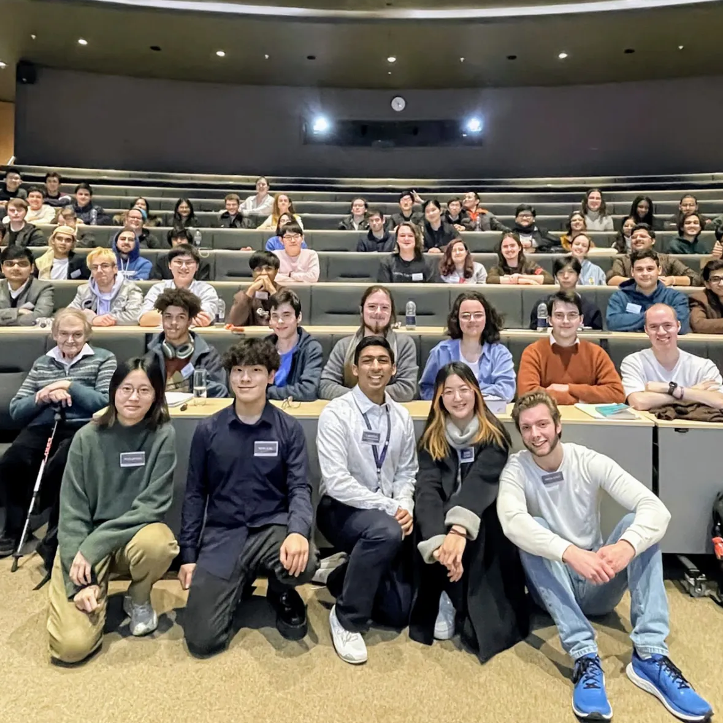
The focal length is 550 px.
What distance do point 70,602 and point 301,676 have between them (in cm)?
68

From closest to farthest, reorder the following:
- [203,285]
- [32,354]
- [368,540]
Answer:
[368,540] < [32,354] < [203,285]

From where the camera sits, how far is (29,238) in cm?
439

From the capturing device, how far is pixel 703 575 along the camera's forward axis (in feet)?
6.30

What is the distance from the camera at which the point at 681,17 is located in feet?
20.5

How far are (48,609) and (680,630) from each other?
1.91 meters

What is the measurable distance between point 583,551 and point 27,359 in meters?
2.37

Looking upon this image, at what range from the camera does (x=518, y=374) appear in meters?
2.40

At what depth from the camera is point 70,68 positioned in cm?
875

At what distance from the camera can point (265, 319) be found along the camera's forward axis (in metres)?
3.03

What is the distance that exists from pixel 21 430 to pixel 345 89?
8501 mm

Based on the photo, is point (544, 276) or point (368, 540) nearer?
point (368, 540)

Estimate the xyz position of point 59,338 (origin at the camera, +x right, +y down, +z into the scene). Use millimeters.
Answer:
(-1228, -98, 2290)

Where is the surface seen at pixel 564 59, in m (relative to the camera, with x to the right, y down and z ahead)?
(2.96, -4.41, 7.63)

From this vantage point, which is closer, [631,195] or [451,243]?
[451,243]

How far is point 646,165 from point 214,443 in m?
9.37

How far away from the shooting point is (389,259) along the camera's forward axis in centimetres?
406

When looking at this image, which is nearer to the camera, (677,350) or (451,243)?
(677,350)

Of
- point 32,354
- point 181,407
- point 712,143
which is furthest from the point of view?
point 712,143

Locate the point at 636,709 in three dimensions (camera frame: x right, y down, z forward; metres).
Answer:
(0.68, 0.85, 1.39)

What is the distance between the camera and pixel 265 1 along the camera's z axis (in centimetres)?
639

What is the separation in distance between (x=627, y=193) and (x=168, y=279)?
630cm

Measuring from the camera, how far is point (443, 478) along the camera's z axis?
1.77 metres
